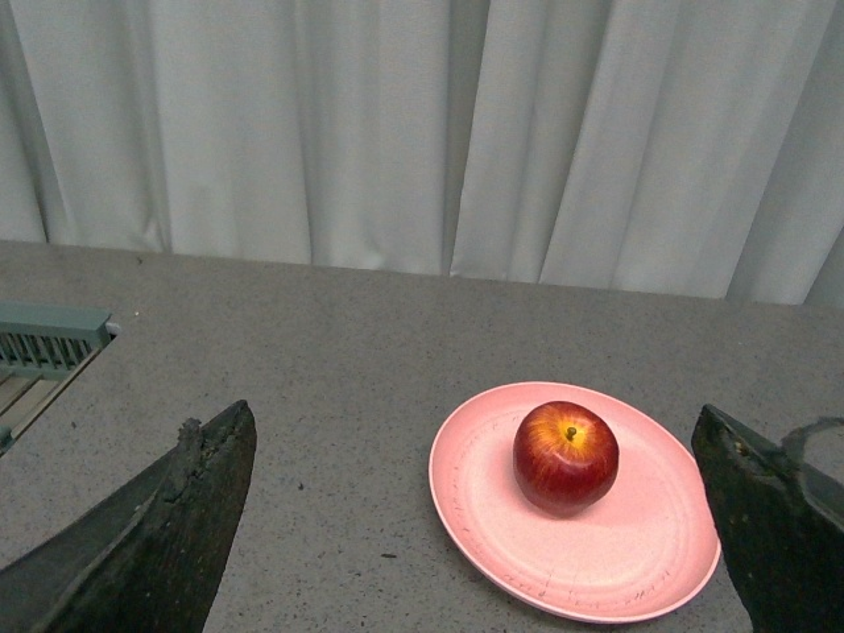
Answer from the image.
On which side of the gripper's jaws does the apple appear in the photo, left or right?
A. right
B. left
A
Is the plate at (637, 554) located right or left of the gripper in the camera view?
A. right
B. left
A
With the plate at (637, 554) as the fixed target, is the apple moved down or up in the image?
A. up
B. down
B
